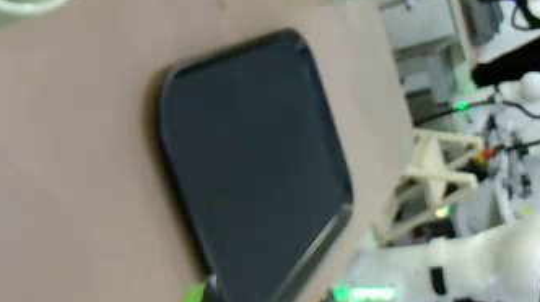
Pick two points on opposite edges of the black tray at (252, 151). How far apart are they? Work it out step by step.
Actual size ≈ 26.5 cm
Opposite edges: (220, 51), (297, 295)
Apparent size = √((297 - 220)² + (295 - 51)²) = 256 px
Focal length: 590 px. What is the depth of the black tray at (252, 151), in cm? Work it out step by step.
Distance = focal length × actual size / apparent size = 590 × 26.5 / 256 = 61.1 cm
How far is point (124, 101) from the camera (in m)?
0.448
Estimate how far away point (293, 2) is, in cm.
79.1
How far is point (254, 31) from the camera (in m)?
0.677
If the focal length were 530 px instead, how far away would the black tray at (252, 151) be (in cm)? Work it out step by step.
Distance = focal length × actual size / apparent size = 530 × 26.5 / 256 = 54.9 cm
